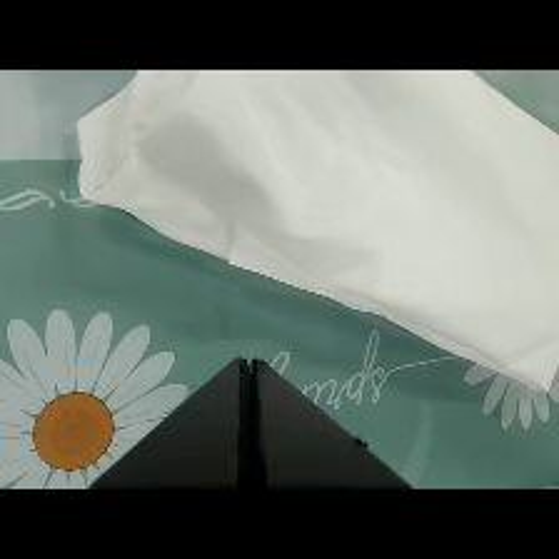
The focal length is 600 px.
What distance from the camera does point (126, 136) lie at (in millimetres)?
303

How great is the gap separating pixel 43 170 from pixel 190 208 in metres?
0.075

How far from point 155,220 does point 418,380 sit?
0.653ft

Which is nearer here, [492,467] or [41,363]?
[41,363]

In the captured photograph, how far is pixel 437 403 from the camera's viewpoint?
39.7 cm

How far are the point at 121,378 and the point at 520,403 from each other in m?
0.290

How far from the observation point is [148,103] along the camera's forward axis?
304mm

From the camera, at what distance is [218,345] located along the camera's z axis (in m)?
0.327

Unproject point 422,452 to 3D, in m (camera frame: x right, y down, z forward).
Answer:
(0.106, 0.107, 0.391)

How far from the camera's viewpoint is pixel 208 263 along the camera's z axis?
1.067 ft

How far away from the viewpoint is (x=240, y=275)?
334 millimetres

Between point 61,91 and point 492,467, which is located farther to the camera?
point 492,467

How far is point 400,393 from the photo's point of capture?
0.383 meters

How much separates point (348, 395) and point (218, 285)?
0.108 meters

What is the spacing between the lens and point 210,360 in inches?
12.81

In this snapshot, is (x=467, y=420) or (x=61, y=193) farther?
(x=467, y=420)

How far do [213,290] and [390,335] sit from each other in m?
0.124

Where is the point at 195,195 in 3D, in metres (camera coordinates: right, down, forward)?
(-0.034, -0.049, 0.317)

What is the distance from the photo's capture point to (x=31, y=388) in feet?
0.933

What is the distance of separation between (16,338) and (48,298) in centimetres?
2.4

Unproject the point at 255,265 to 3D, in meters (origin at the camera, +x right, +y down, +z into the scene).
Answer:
(-0.002, -0.013, 0.331)
